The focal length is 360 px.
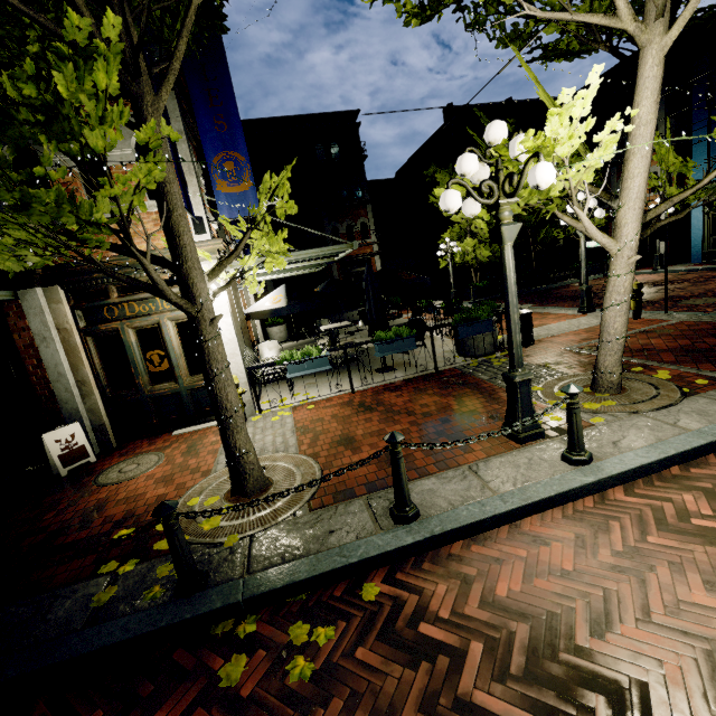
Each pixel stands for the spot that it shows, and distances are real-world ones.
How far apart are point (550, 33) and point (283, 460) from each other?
7029 millimetres

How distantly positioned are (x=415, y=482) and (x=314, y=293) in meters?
6.99

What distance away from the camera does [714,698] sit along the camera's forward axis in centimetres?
189

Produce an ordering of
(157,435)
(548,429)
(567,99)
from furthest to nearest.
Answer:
(157,435), (548,429), (567,99)

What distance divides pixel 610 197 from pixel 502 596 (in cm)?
503

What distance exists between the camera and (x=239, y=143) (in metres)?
6.65

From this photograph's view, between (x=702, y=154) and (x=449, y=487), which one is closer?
(x=449, y=487)

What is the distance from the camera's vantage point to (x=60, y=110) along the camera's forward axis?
2.06 m

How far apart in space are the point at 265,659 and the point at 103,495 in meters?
4.02

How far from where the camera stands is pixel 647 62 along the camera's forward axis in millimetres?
4031

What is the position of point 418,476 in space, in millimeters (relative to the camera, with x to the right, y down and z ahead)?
(716, 1386, 4203)

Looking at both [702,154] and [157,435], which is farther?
[702,154]

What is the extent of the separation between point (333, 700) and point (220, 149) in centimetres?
777

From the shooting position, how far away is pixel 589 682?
205cm

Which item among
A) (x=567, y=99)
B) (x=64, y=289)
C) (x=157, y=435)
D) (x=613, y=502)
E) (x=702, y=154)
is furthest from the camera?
(x=702, y=154)

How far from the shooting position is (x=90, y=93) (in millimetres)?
2156

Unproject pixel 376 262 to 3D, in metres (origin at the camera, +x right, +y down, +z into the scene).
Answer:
(1.25, -6.47, 24.20)

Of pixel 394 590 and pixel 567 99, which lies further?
pixel 567 99

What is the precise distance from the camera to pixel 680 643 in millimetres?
2160

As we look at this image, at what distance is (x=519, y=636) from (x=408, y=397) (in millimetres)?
4615

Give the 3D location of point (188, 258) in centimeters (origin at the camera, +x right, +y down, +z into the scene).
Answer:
(-188, -110, 398)

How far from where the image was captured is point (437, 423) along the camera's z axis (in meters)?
5.50

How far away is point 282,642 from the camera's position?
2.62 m
